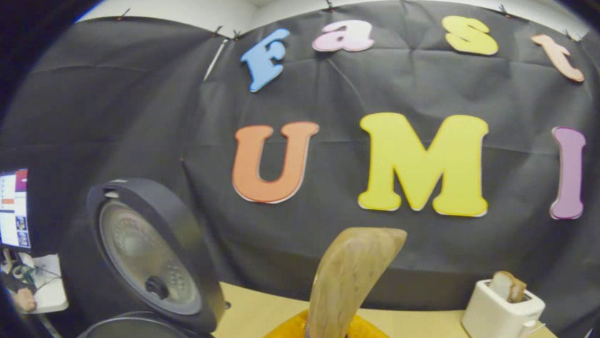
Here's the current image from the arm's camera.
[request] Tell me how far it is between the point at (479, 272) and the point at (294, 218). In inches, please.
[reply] approx. 23.0 inches
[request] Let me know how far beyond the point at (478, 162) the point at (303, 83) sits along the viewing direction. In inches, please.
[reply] approx. 12.6 inches
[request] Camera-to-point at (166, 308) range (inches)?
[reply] approx. 9.2 inches
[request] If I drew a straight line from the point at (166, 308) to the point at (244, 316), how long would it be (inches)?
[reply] approx. 15.4 inches
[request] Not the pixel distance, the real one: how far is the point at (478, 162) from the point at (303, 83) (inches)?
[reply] approx. 24.9 inches
